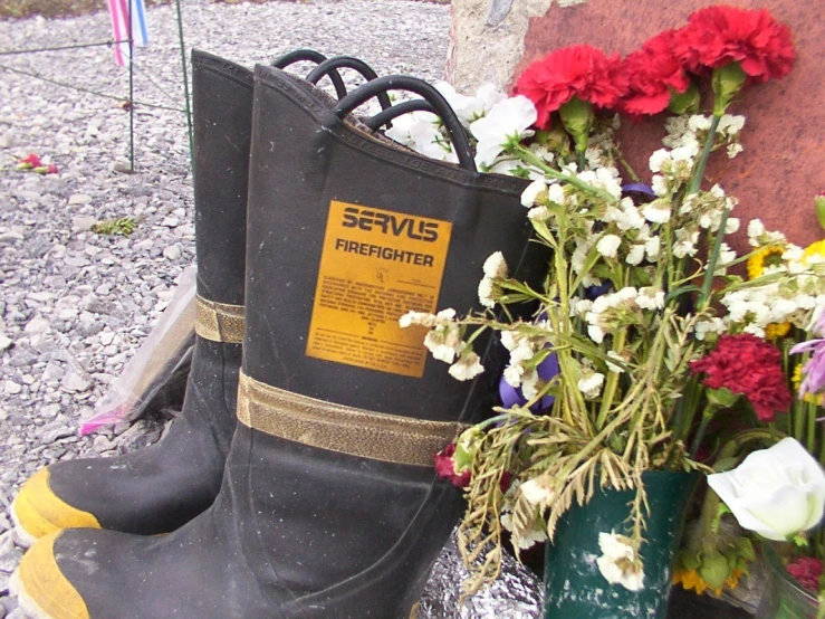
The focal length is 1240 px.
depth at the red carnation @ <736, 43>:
73 centimetres
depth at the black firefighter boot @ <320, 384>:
76 centimetres
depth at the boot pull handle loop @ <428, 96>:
74 centimetres
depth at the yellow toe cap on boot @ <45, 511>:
88 centimetres
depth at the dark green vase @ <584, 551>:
73 centimetres
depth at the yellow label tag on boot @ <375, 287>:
74 centimetres
